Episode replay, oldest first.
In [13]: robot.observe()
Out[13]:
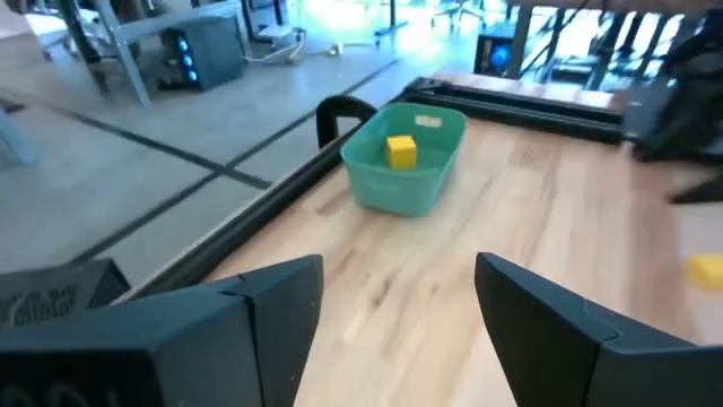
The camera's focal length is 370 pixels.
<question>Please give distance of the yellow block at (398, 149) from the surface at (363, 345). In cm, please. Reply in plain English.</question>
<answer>Measured point to point, the yellow block at (398, 149) and the surface at (363, 345) are 23.7 cm apart.</answer>
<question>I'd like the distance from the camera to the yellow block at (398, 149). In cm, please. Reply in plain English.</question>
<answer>Relative to the camera, the yellow block at (398, 149) sits at a depth of 43.0 cm.</answer>
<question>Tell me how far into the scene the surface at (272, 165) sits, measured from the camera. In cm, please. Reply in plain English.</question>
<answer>The picture puts the surface at (272, 165) at a depth of 200.4 cm.</answer>
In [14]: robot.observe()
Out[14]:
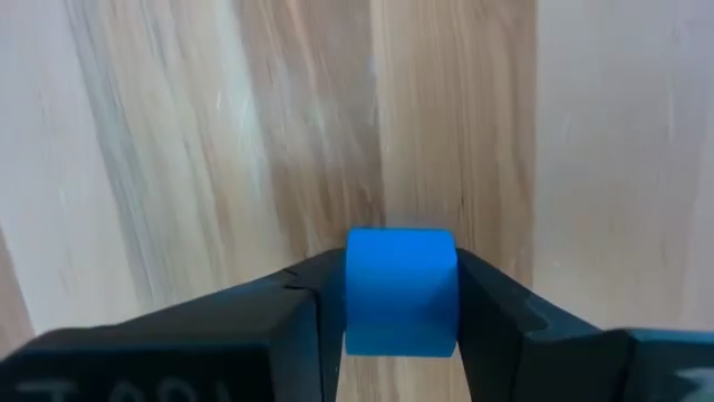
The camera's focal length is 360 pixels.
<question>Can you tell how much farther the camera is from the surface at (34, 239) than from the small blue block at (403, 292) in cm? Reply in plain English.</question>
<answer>The depth gap between the small blue block at (403, 292) and the farther surface at (34, 239) is 3.2 cm.</answer>
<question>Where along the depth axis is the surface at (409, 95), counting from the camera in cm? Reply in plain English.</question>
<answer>The z-distance from the camera to the surface at (409, 95) is 9.7 cm.</answer>
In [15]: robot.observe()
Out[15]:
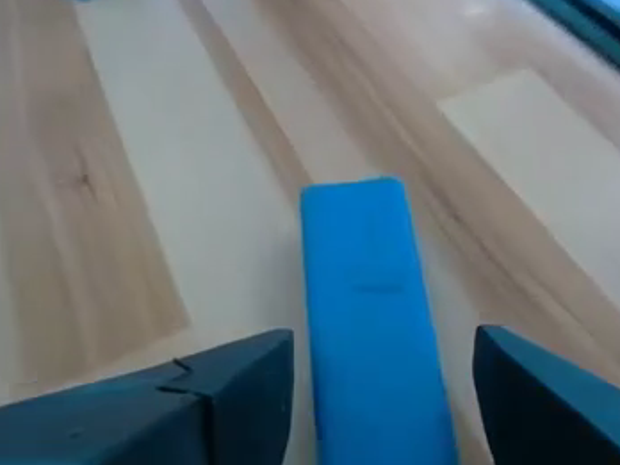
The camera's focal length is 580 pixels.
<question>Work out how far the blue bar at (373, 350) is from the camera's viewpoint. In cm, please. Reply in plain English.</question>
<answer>The blue bar at (373, 350) sits 10.0 cm from the camera.</answer>
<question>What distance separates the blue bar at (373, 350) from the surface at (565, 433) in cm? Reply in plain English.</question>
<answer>In the real scene, the blue bar at (373, 350) and the surface at (565, 433) are separated by 3.7 cm, point to point.</answer>
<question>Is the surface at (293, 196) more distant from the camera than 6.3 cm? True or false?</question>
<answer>True</answer>
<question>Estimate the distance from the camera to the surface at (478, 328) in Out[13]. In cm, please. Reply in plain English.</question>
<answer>The surface at (478, 328) in Out[13] is at a depth of 27.5 cm.</answer>
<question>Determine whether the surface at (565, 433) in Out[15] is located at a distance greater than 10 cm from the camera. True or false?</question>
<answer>False</answer>
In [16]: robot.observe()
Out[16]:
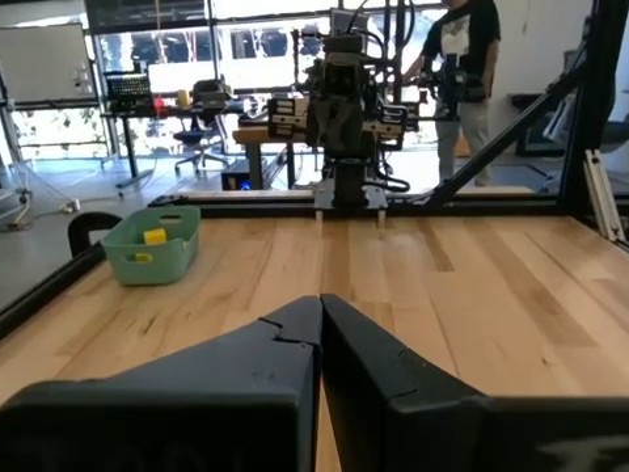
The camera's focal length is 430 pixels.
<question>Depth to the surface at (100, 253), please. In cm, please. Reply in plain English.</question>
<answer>The surface at (100, 253) lies at roughly 60.1 cm from the camera.</answer>
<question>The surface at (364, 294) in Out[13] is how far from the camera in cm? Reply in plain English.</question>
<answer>The camera is separated from the surface at (364, 294) in Out[13] by 30.5 cm.</answer>
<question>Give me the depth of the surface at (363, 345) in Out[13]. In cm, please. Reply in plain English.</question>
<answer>The estimated depth of the surface at (363, 345) in Out[13] from the camera is 26.8 cm.</answer>
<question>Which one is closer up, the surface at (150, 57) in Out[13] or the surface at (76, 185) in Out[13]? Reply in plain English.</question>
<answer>Of the two, the surface at (150, 57) in Out[13] and the surface at (76, 185) in Out[13], the one nearest the camera is the surface at (76, 185) in Out[13].</answer>
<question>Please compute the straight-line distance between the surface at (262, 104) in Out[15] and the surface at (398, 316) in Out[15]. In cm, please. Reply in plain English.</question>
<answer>The distance from the surface at (262, 104) in Out[15] to the surface at (398, 316) in Out[15] is 9.8 cm.</answer>
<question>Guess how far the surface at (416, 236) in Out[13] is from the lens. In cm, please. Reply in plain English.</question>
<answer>The surface at (416, 236) in Out[13] lies at roughly 35.8 cm from the camera.</answer>
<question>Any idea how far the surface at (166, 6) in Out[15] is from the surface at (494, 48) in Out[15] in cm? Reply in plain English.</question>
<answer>A straight line from the surface at (166, 6) in Out[15] to the surface at (494, 48) in Out[15] would be 11.9 cm long.</answer>
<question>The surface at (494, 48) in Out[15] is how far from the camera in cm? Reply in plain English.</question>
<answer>Looking through the camera, the surface at (494, 48) in Out[15] is about 18.3 cm away.</answer>
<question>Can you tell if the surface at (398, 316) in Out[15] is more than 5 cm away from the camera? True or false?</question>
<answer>True</answer>
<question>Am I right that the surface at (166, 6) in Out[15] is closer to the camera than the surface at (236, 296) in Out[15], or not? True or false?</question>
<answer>False</answer>
